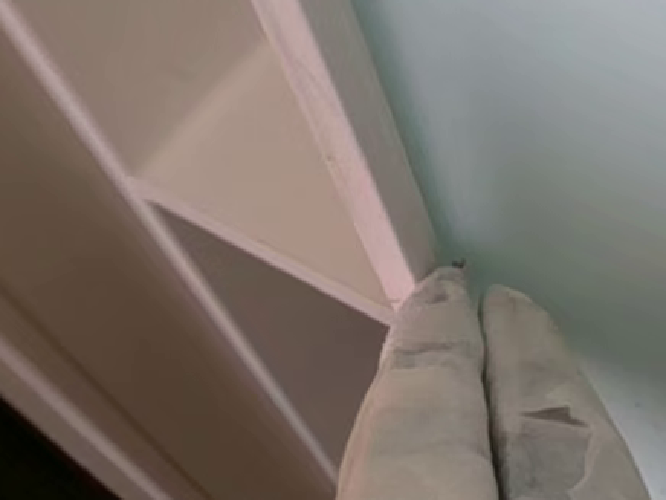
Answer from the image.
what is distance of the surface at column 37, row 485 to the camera 31.6 in, roughly.
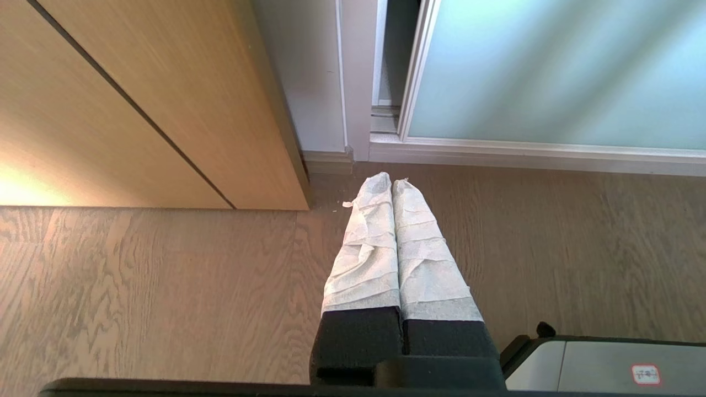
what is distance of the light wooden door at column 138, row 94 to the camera 14.9 in, roughly.
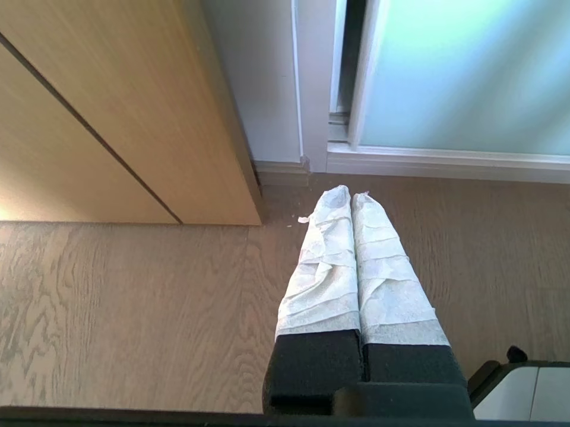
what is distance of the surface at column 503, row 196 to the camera 29.4 in, roughly.
